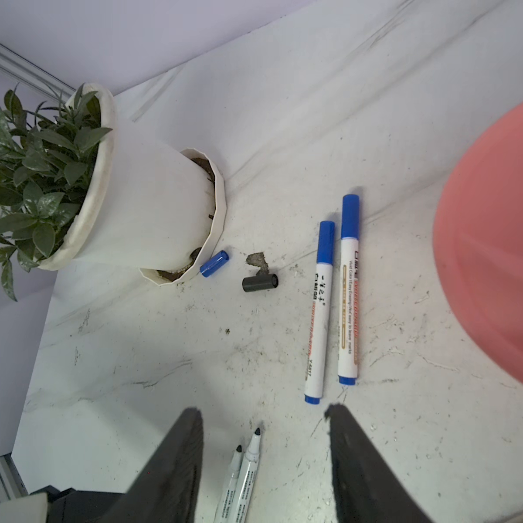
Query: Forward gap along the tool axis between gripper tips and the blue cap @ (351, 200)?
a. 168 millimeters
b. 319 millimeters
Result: a
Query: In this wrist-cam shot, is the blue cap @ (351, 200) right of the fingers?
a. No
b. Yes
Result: b
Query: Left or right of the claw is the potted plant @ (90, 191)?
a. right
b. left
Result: b
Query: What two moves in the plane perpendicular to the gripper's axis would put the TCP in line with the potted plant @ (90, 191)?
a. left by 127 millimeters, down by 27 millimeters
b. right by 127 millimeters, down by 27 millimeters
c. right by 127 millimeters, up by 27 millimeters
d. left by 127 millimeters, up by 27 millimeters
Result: d
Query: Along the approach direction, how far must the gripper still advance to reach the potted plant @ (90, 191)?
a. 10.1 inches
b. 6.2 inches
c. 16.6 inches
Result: b
